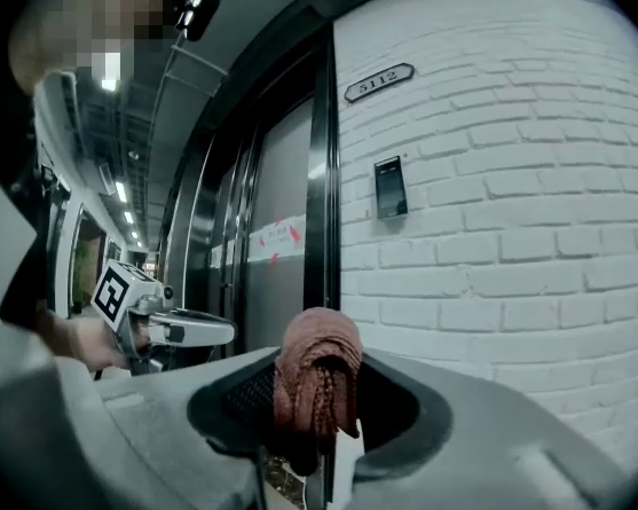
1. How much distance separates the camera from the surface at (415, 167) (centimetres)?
36.3
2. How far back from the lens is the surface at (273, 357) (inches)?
3.5
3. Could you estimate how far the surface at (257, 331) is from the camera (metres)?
0.982
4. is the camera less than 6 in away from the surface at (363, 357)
Yep
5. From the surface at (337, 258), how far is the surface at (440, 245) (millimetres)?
248
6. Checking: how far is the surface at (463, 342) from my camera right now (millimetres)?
256
